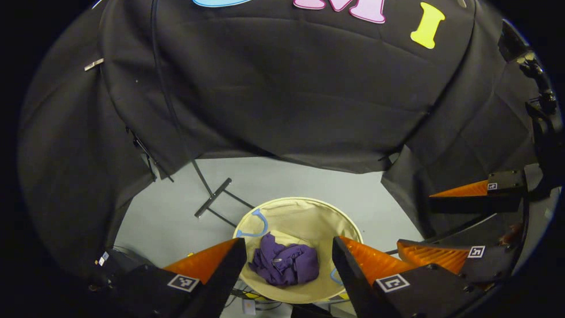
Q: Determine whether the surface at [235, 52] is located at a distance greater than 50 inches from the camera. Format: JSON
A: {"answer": false}
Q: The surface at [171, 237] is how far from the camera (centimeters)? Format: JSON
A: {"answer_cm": 87.8}
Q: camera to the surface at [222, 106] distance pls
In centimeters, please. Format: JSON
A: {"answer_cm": 78.5}
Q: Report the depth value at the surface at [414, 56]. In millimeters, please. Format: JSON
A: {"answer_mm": 482}
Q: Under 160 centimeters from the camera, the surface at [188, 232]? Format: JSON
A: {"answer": true}
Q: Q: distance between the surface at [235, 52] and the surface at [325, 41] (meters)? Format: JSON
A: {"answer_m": 0.334}
